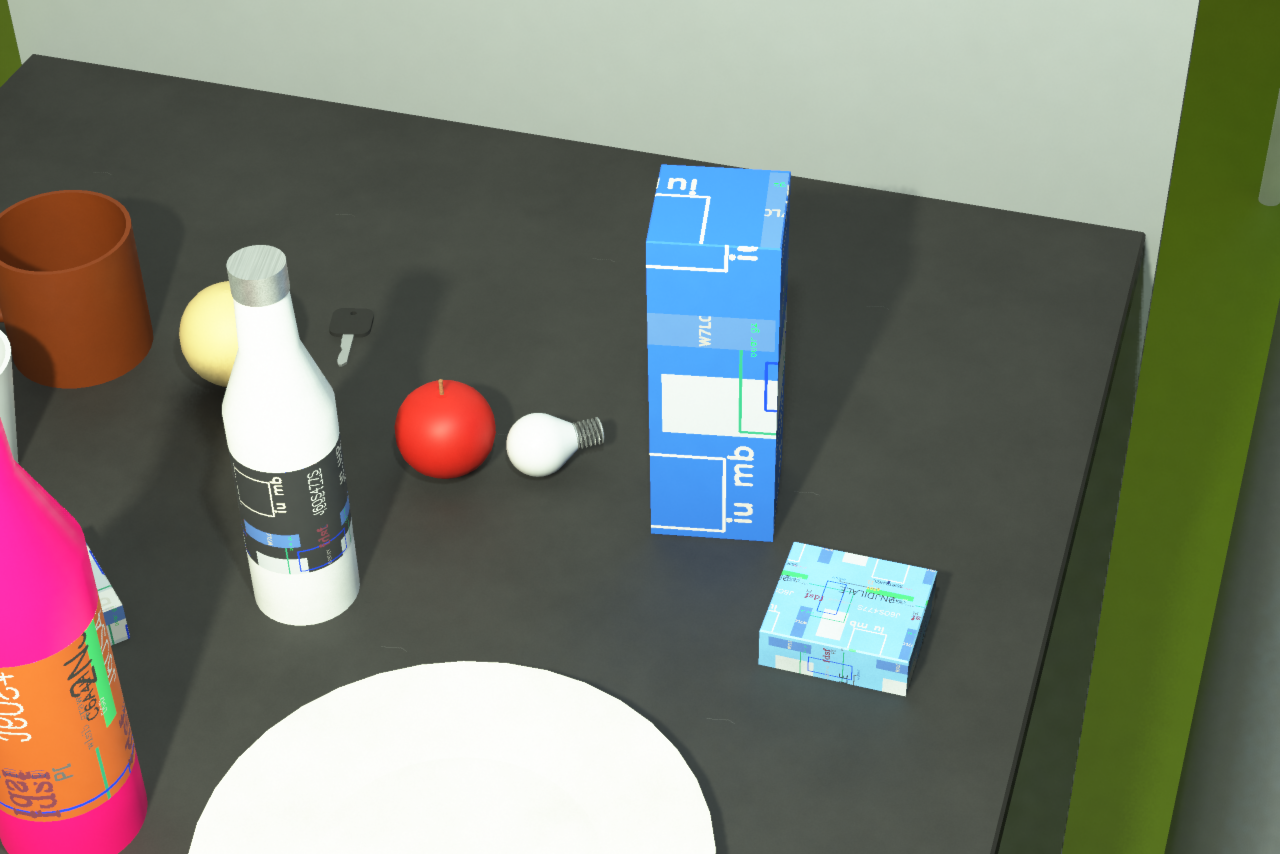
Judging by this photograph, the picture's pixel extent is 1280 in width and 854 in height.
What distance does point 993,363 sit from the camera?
1450 millimetres

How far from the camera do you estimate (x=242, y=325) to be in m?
1.168

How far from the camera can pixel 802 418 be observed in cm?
141.2

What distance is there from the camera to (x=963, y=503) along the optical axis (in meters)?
1.351

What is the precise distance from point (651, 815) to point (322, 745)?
179 mm

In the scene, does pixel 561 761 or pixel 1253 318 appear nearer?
pixel 561 761

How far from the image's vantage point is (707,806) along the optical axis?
46.44 inches

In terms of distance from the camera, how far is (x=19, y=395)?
56.77 inches

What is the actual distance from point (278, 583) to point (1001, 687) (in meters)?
0.401

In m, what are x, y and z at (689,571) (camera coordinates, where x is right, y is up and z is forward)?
(0.028, -0.083, 1.311)

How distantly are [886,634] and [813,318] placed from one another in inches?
12.39

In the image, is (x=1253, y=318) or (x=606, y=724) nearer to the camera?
(x=606, y=724)

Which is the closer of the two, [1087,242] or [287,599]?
[287,599]

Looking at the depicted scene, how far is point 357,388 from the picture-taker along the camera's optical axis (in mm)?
1442

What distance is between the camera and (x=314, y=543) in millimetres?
1247

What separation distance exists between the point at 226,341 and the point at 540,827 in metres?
0.402

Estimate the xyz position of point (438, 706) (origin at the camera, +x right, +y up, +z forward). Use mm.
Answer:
(-107, -149, 1218)

